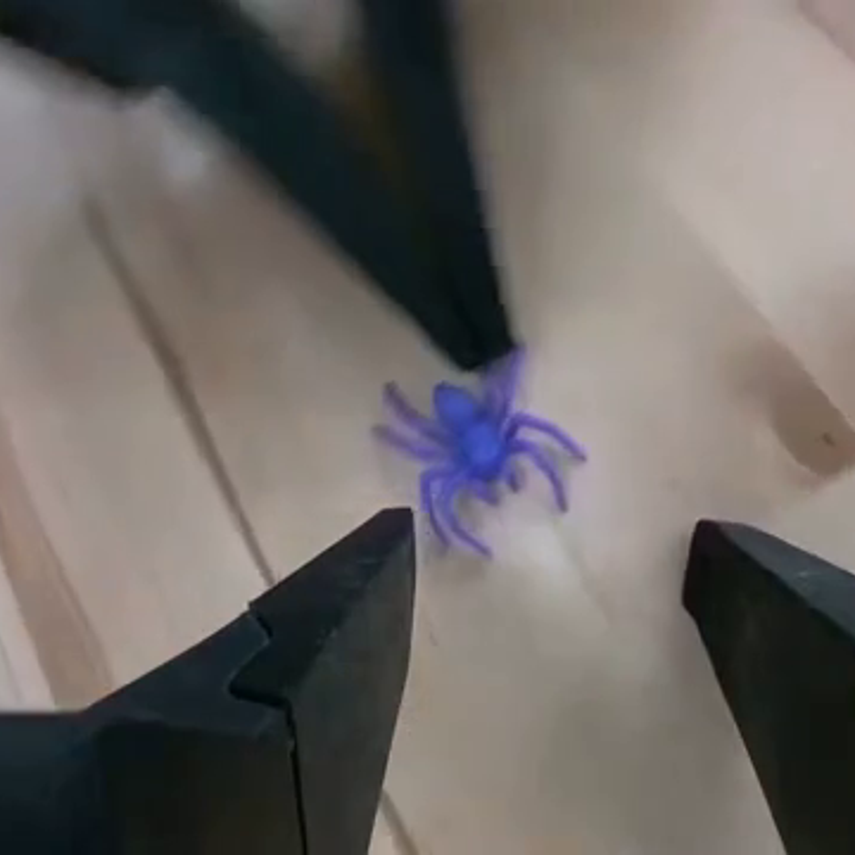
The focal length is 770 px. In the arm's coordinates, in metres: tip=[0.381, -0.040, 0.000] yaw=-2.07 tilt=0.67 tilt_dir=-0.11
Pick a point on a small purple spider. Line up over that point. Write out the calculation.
Small purple spider: pixel (471, 445)
Going straight down, the gripper lands at: (577, 554)
Offset right in the picture ~ -0.015 m
Offset up in the picture ~ 0.017 m
Picture right, in the arm's axes = (cos(yaw), sin(yaw)) = (cos(-2.07), sin(-2.07)) = (-0.479, -0.878)
Picture up, in the arm's axes = (-sin(yaw), cos(yaw)) = (0.878, -0.479)
Move = offset right * picture right + offset up * picture up = -0.015 * (-0.479, -0.878) + 0.017 * (0.878, -0.479) = (0.022, 0.005) m
Target = tip + move = (0.381, -0.040) + (0.022, 0.005) = (0.403, -0.035) m
Distance to move = sqrt(0.022**2 + 0.005**2) = 0.023 m
Lined up already (within 0.02 m)? 0.023 >= 0.02, so no
